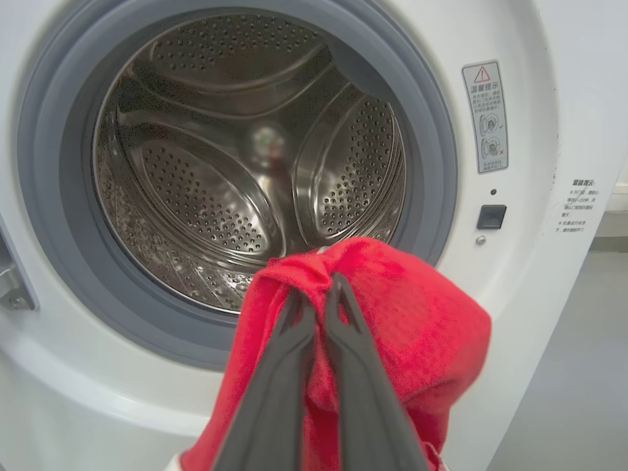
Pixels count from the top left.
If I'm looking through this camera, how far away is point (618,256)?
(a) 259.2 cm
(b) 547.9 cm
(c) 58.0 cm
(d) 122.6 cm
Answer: (d)
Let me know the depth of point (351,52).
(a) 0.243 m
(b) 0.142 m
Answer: (a)
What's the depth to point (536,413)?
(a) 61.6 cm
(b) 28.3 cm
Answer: (a)
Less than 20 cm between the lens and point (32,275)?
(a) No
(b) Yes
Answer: (a)
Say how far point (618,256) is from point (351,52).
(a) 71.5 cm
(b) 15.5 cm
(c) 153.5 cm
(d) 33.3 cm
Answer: (c)
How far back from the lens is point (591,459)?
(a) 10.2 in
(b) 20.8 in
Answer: (b)
